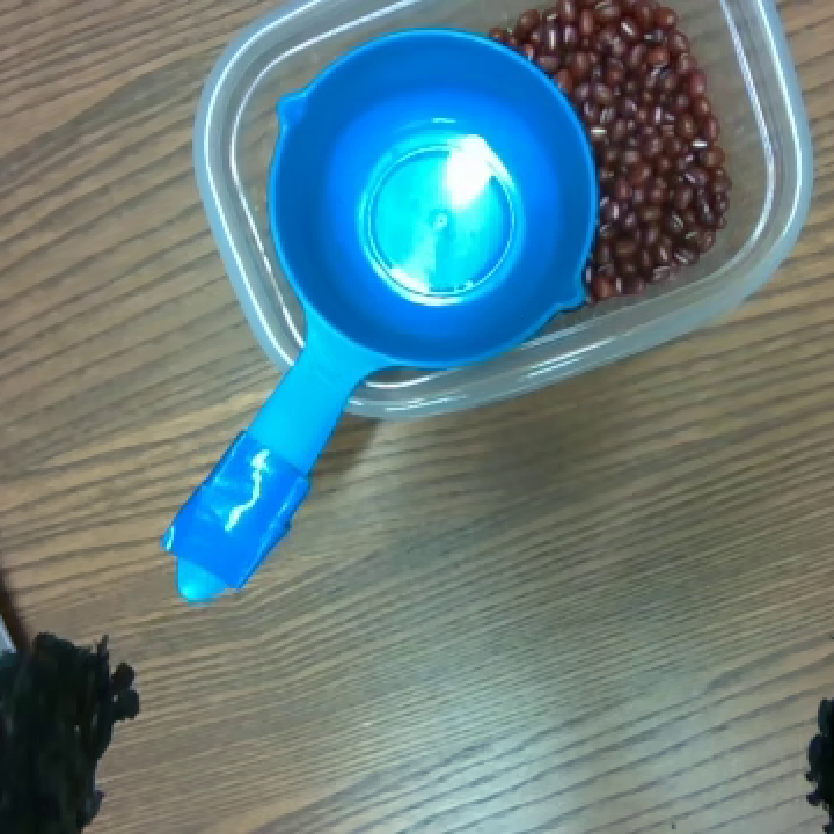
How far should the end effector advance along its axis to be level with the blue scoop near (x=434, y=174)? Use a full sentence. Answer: The forward distance from the fingertips along the approach axis to the blue scoop near (x=434, y=174) is 15.9 centimeters.
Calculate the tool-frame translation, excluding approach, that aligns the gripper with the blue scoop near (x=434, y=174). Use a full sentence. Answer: The alignment correction needed for the blue scoop near (x=434, y=174) in the end effector's frame is 1.4 centimeters to the left and 4.3 centimeters up.
